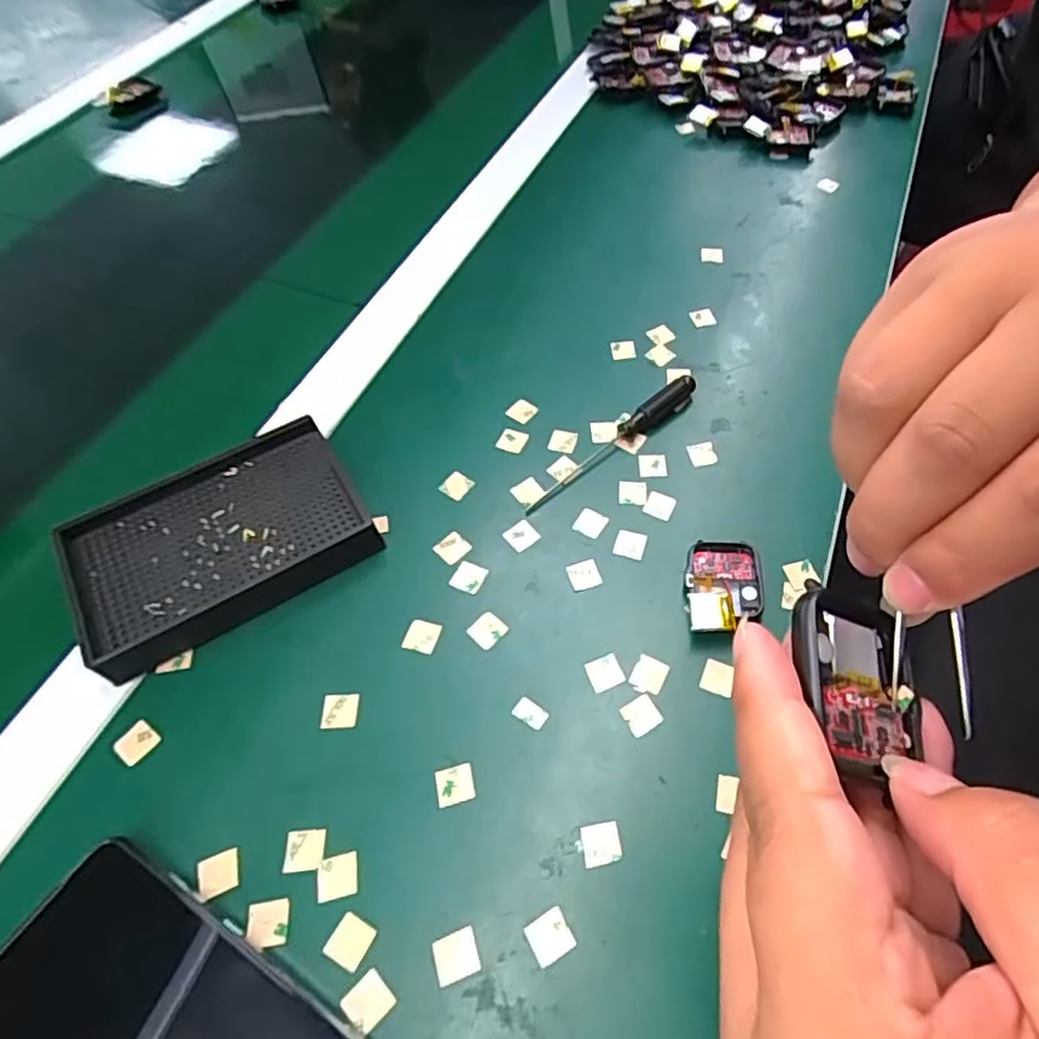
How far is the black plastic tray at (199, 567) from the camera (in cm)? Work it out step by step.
Opposite edges: (74, 617), (349, 479)
Physical size across the line of sight ≈ 16.0 cm
Size in the image = sqrt((349 - 74)^2 + (617 - 479)^2) = 308 px
Focal length ≈ 670 px
Distance from the camera = focal length * physical size / size in the image = 670 * 16.0 / 308 = 34.8 cm
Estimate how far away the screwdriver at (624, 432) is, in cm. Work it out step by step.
Opposite edges: (525, 509), (696, 383)
Physical size across the line of sight ≈ 12.5 cm
Size in the image = sqrt((696 - 525)^2 + (509 - 383)^2) = 212 px
Distance from the camera = focal length * physical size / size in the image = 670 * 12.5 / 212 = 39.5 cm
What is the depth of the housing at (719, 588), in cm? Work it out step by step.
Opposite edges: (723, 542), (723, 634)
Physical size across the line of sight ≈ 4.7 cm
Size in the image = 634 - 542 = 92 px
Distance from the camera = focal length * physical size / size in the image = 670 * 4.7 / 92 = 34.2 cm
